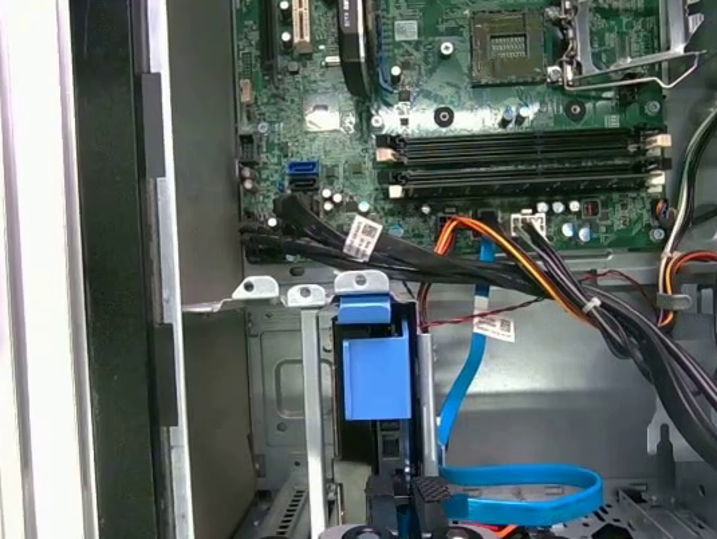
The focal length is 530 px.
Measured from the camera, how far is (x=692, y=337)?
26.0cm

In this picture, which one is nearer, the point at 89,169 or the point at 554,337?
the point at 89,169

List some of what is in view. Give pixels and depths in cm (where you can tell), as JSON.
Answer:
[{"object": "blue flat data cable", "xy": [534, 511]}, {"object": "disk", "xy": [375, 372], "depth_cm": 16.9}]

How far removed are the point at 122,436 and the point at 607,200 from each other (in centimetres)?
27.4

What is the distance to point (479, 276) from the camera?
25.3 centimetres

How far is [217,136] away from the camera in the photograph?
0.897ft

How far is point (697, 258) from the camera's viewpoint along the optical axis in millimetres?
273

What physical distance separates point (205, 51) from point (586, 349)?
27.0cm

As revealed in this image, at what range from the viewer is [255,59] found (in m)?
0.319

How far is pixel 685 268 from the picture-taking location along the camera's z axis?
0.274m

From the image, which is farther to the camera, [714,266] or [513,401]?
[513,401]

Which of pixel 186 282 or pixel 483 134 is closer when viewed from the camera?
pixel 186 282

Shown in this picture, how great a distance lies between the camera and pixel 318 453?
173 mm

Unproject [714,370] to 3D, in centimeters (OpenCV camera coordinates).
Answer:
(16.2, 4.6, 23.4)

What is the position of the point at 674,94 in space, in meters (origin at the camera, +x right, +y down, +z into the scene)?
(0.187, -0.104, 0.313)

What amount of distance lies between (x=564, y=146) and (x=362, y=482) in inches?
8.70

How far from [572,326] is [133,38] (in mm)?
275

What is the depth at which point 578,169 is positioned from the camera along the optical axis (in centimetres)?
29.7
